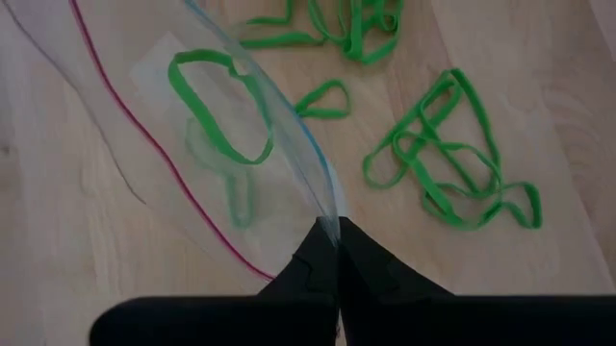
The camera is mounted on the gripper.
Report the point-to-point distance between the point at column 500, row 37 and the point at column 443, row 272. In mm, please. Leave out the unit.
146
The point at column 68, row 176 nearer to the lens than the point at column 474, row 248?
Nope
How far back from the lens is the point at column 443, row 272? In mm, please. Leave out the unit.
179
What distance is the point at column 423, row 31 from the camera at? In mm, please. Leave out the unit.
194
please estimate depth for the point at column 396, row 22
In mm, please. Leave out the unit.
195
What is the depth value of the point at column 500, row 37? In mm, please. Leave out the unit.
188
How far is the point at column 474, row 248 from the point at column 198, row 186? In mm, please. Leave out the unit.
172
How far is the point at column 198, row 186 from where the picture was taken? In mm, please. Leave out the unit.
201
